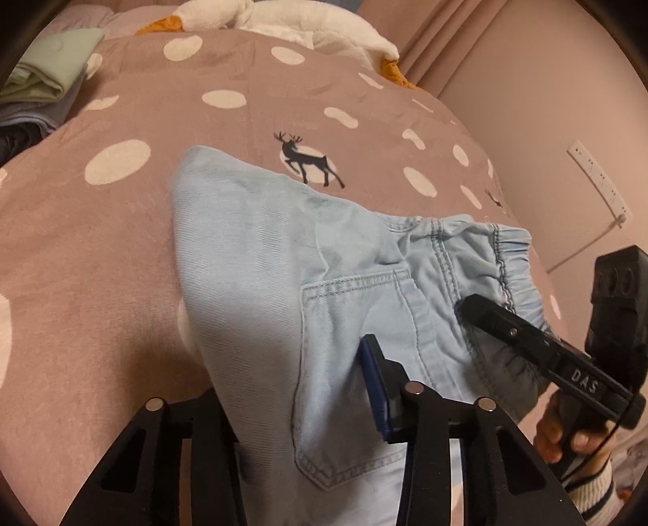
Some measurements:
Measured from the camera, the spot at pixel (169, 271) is 13 cm away.
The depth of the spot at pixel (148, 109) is 19 cm.
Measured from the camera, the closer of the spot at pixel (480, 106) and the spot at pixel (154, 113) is the spot at pixel (154, 113).
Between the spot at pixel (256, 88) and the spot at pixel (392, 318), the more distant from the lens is the spot at pixel (256, 88).
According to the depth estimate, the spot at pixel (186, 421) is 6 cm from the camera.
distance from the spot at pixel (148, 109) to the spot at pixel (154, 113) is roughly 2 cm
